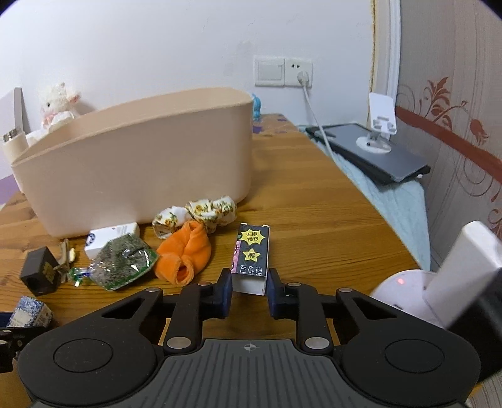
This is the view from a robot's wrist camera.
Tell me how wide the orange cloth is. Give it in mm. 39 mm.
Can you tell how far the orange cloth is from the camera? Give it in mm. 188 mm.
